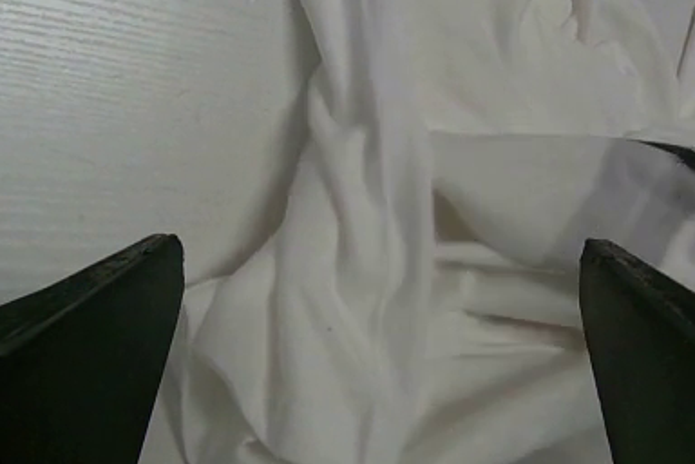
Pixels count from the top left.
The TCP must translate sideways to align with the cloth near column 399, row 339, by 0.004 m right.
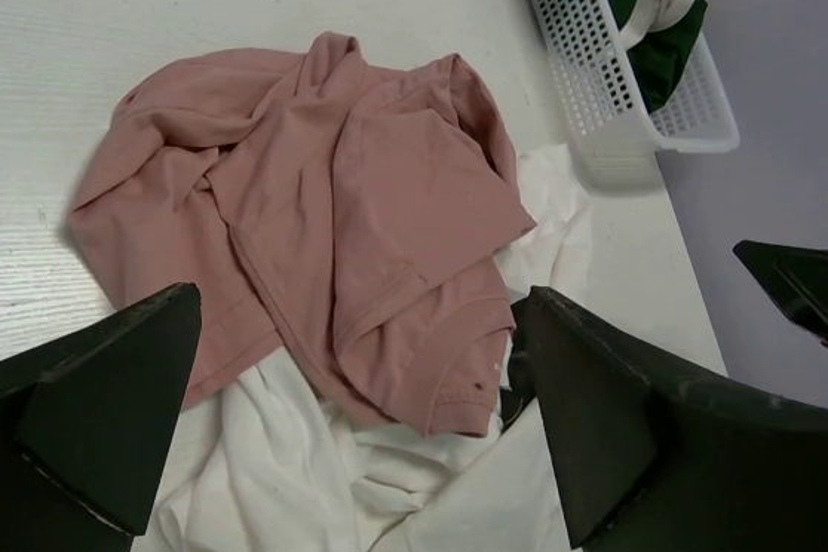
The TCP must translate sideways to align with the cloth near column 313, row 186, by 0.041 m left.
